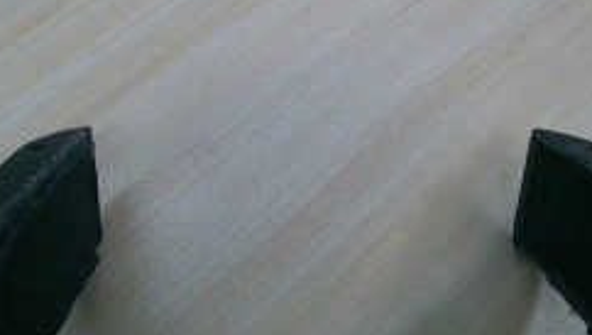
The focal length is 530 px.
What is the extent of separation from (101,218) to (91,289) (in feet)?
0.047

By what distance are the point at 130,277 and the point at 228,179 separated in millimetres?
28

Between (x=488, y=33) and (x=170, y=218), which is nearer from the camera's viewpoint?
(x=170, y=218)

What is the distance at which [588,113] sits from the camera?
124mm

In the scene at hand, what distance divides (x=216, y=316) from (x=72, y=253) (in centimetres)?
3.3

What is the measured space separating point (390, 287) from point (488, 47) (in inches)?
2.49

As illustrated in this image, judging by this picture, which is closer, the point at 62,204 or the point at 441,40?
the point at 62,204

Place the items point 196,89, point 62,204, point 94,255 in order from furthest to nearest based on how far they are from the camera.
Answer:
point 196,89 → point 94,255 → point 62,204

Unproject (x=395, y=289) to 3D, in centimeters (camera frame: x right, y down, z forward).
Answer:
(1.9, 2.4, 10.7)

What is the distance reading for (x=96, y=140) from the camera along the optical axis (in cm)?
11.5

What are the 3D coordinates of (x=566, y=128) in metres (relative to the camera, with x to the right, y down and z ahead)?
(0.060, -0.009, 0.122)

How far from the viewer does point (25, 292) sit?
0.067 meters

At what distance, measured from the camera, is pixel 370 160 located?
0.383ft

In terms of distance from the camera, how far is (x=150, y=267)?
0.346 feet

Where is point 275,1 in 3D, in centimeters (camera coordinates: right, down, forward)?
(-0.5, -4.2, 13.1)

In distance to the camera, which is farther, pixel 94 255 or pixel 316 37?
pixel 316 37

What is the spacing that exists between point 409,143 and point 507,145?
0.071ft

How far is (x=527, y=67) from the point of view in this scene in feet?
0.419

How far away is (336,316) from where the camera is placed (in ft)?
0.342

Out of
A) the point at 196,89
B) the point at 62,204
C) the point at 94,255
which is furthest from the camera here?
the point at 196,89

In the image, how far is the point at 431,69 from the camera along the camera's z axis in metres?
0.126

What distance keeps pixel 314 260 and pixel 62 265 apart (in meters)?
0.049

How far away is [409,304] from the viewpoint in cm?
10.6
